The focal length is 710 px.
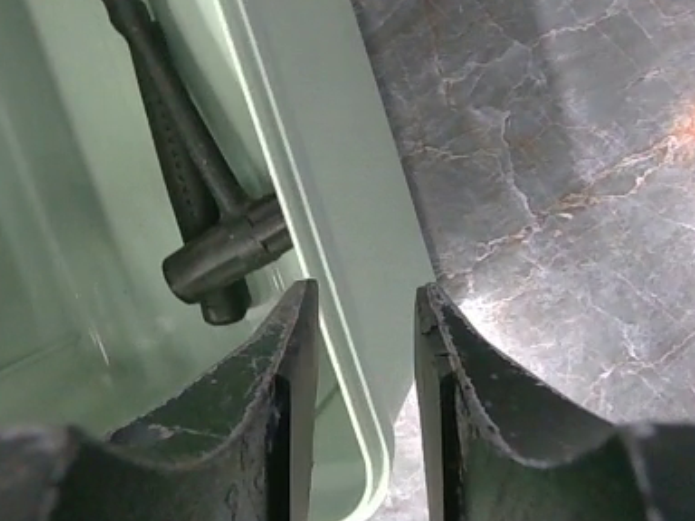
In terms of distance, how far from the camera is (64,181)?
0.343m

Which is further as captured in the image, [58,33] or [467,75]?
[58,33]

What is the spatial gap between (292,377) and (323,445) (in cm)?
12.0

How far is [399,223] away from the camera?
24.1 centimetres

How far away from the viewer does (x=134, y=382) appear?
1.161 feet

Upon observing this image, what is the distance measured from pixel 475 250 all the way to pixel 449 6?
90 millimetres

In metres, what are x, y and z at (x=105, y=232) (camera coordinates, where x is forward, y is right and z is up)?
(0.341, -0.114, 0.014)

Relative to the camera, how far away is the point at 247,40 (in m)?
0.163

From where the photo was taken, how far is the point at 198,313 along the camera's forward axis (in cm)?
33.1

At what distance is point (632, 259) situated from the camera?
245 millimetres

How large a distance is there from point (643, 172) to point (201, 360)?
0.211 meters

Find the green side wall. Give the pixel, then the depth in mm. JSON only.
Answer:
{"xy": [297, 85], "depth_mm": 181}

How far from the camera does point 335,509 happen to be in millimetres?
185

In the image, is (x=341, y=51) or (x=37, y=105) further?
(x=37, y=105)

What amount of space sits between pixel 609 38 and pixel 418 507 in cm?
20.7

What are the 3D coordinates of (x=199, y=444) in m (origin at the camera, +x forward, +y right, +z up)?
(0.073, -0.015, -0.018)

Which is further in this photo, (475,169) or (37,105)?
(37,105)

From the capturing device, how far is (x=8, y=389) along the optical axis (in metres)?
0.319
